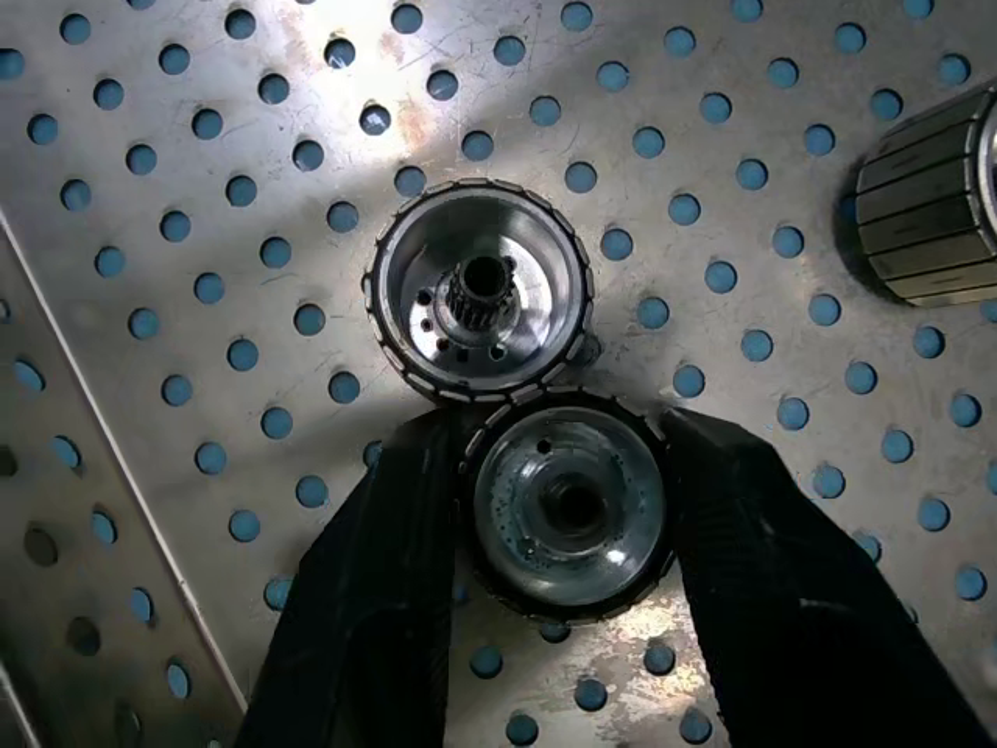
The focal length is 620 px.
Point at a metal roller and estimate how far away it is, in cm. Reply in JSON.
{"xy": [926, 183], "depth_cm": 10.3}
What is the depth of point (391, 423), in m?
0.117
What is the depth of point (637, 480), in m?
0.092
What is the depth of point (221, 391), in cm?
11.7
